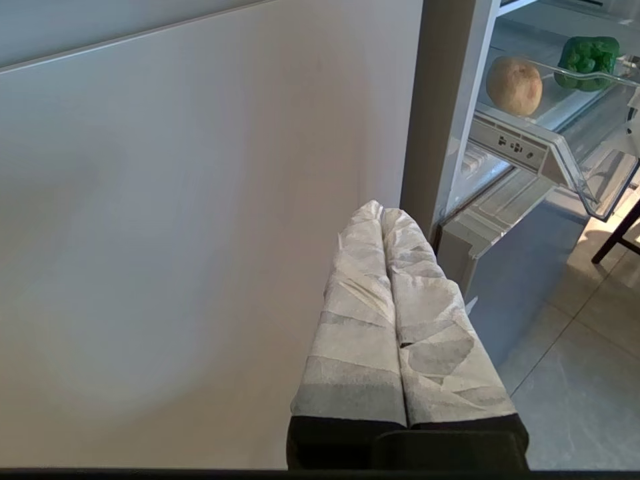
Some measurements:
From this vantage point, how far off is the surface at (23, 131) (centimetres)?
Looks like 20.9 centimetres.

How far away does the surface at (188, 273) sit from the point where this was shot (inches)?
I'd estimate 12.7 inches.

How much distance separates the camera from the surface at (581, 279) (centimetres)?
145.1 centimetres or so.

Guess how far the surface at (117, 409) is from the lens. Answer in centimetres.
About 34.7 centimetres.

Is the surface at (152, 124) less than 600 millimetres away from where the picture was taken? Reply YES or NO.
YES

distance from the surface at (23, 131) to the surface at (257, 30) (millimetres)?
Estimated: 135 millimetres.

